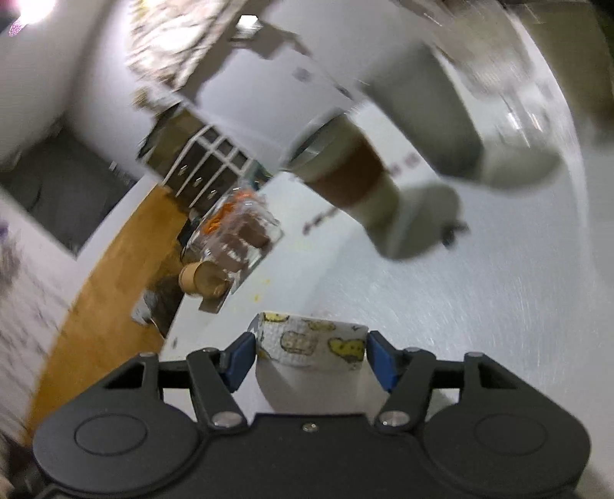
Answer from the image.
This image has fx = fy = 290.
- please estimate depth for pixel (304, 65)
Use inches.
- Around 37.7 inches.
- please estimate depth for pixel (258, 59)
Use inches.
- Around 37.2 inches.
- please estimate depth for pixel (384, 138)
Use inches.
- Around 14.9 inches.
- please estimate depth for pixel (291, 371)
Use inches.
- Around 5.0 inches.
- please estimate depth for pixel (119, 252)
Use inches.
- Around 45.3 inches.
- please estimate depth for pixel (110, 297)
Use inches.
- Around 40.8 inches.
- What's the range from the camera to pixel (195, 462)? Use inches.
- Around 1.7 inches.
